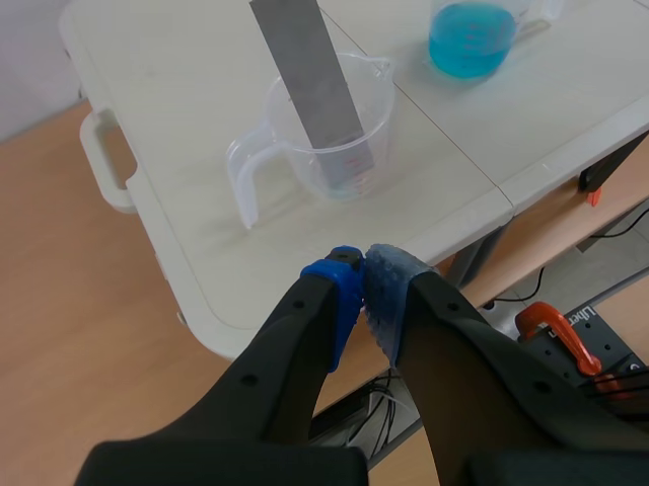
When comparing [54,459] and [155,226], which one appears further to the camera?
[54,459]

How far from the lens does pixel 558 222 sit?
53.2cm

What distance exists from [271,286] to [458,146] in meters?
0.201

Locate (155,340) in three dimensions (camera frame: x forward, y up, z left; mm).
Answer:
(529, -120, 230)

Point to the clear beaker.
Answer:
(348,183)

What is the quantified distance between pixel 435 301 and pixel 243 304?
234 millimetres

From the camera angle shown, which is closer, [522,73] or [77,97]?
[522,73]

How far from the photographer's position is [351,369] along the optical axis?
18.43 inches

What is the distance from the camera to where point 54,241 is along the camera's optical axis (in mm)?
606

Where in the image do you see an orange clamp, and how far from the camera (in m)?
(557,328), 0.449 m

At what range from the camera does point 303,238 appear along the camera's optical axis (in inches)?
12.94

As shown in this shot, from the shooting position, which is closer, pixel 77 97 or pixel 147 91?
pixel 147 91

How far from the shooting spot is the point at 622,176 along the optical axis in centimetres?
55.0

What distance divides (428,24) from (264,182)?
246 mm

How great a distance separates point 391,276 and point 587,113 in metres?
0.338

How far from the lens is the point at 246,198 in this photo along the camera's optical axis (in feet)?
1.000

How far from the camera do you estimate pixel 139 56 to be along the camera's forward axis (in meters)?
0.440

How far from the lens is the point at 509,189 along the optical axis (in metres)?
0.323

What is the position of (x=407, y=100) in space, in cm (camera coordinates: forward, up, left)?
(37.4, 14.2, -7.5)
